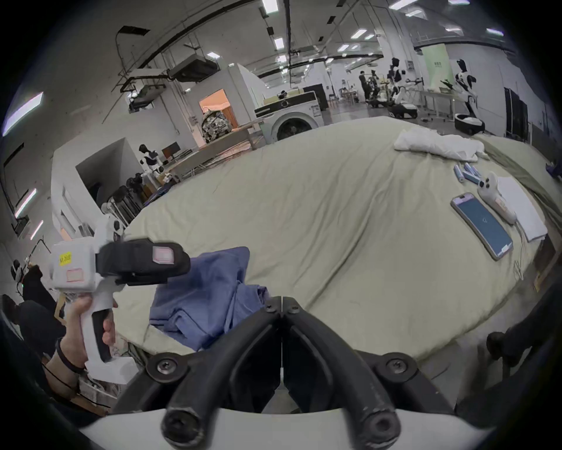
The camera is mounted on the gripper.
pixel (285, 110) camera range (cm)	123.3
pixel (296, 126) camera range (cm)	136.1
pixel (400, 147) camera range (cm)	39.9
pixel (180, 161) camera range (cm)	110.1
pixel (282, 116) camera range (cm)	126.9
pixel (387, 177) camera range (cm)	33.3
